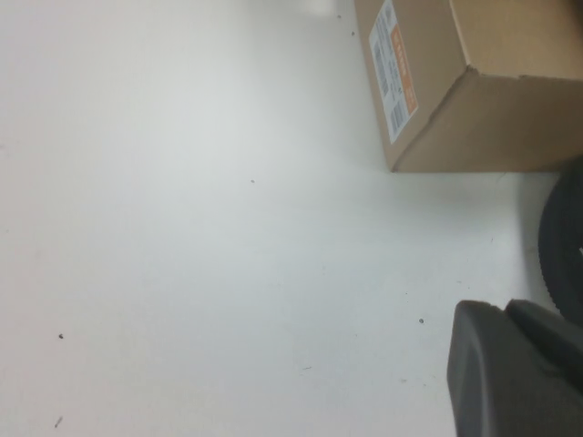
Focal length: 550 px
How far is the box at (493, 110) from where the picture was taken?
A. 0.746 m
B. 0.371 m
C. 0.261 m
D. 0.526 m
B
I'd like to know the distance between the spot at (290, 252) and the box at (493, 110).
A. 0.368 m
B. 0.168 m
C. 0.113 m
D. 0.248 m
B
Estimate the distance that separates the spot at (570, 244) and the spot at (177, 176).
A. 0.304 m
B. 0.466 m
A
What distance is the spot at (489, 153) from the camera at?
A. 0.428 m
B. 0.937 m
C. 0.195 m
A
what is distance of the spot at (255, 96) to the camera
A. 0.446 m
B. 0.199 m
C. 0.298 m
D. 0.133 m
A
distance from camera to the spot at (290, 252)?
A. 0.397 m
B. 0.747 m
A
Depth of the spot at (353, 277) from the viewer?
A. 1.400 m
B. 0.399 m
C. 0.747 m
B
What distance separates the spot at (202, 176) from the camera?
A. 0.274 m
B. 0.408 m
B
